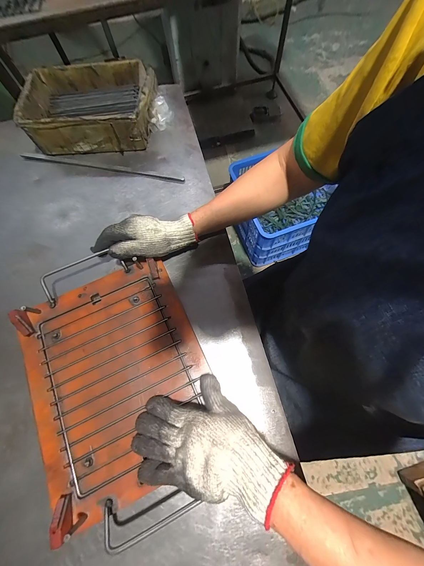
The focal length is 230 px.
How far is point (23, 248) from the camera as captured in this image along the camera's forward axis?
1.374 ft

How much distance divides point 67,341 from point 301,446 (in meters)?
0.47

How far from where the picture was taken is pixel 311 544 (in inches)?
7.48

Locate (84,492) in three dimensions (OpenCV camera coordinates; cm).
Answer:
(-16.2, 26.6, 28.6)

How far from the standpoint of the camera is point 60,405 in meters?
0.32

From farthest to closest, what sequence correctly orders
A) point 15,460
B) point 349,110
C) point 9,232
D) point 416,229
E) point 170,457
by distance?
point 9,232, point 15,460, point 170,457, point 349,110, point 416,229

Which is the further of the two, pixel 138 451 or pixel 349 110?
pixel 138 451

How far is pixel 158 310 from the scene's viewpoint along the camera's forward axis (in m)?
0.36

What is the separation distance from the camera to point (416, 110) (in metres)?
0.16

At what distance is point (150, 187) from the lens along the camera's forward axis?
45.4 cm

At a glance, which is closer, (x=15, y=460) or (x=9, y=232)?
(x=15, y=460)

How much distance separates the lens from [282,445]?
31.3cm

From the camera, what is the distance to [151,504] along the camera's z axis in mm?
290

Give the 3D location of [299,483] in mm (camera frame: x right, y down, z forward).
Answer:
(84, 192, 216)

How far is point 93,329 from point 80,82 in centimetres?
55.0

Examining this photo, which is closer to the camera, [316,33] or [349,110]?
[349,110]

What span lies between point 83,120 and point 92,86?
16.9 centimetres

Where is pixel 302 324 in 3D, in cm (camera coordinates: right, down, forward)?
(12.8, 5.9, 32.1)

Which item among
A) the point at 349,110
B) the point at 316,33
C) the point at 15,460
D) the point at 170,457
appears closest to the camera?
the point at 349,110

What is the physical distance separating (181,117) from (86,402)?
0.60m

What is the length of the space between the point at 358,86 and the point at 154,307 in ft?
1.17

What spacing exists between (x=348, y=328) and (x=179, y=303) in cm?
23.8

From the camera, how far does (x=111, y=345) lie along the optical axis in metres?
0.34
